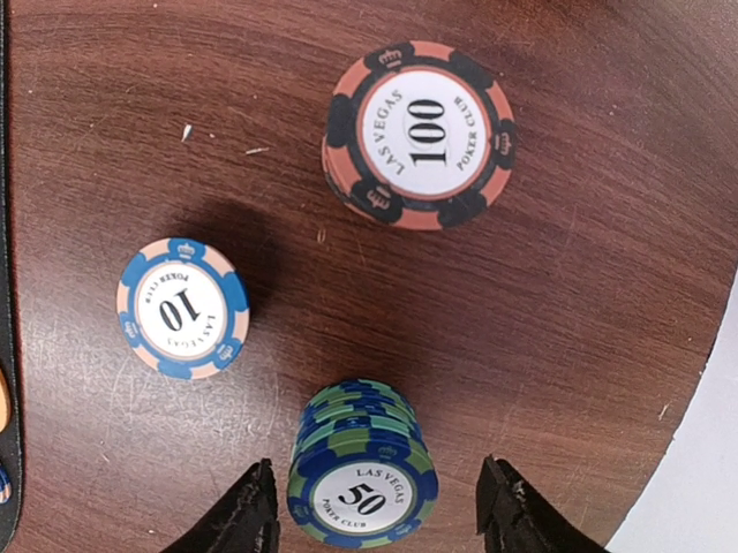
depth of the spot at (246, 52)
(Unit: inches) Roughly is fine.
Maybe 4 inches.
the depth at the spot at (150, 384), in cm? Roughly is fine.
Depth: 12 centimetres.
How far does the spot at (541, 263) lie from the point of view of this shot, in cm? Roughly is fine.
Depth: 12 centimetres.
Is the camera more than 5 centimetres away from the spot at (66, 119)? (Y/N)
Y
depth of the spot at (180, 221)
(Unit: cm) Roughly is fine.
Estimated at 11 centimetres.
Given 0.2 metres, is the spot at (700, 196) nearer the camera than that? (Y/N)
Y
